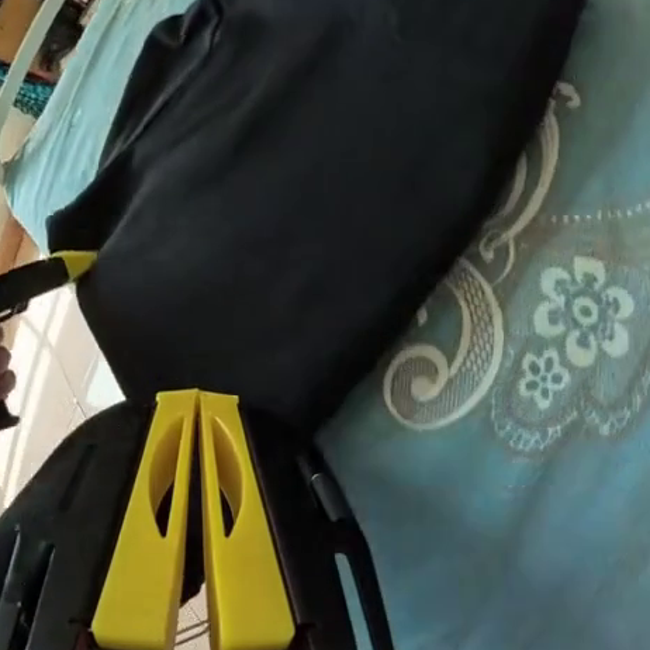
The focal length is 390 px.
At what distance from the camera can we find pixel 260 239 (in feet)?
0.70

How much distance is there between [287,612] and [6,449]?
3061mm

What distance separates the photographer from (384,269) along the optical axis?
18.5 cm

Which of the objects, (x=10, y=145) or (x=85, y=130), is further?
(x=10, y=145)

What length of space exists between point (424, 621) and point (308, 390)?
118 mm

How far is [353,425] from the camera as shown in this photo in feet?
0.61

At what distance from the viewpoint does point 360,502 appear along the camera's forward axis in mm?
172

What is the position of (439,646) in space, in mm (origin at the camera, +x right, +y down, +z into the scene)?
(61, 130, 135)

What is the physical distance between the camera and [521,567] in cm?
13.2

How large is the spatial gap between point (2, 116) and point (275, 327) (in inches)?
32.37

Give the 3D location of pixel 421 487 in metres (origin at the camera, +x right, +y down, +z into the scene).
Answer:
(0.045, 0.066, 0.162)

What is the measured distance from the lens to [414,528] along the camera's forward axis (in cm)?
15.8

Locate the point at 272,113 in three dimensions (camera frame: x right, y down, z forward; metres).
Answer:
(-0.024, -0.130, 0.230)

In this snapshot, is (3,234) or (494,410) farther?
(3,234)

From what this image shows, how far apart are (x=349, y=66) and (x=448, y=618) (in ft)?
0.91

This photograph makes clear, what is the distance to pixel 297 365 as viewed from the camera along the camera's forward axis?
0.624ft

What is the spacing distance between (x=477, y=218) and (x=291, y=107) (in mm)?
125

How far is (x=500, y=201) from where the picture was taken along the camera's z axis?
0.18 metres

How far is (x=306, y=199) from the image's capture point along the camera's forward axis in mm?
208

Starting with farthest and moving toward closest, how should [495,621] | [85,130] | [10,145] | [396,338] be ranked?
[10,145] > [85,130] > [396,338] > [495,621]

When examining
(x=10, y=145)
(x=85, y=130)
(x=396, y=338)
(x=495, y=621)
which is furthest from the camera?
(x=10, y=145)

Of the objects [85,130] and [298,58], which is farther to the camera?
[85,130]

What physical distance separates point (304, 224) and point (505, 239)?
0.10 m
